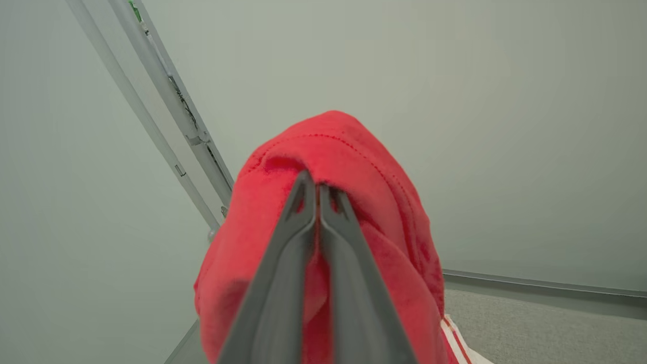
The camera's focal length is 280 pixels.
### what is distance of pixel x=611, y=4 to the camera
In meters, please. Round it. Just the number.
0.32

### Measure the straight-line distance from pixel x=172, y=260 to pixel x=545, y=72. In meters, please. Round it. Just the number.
0.83

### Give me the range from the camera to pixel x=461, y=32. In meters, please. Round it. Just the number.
0.40

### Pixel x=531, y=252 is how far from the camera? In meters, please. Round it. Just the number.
0.57

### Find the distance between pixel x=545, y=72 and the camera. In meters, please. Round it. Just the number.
0.39

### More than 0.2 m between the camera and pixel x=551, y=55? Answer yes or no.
yes

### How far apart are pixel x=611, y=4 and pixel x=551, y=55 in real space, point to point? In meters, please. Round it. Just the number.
0.08

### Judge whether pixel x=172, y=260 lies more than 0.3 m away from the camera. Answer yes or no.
yes

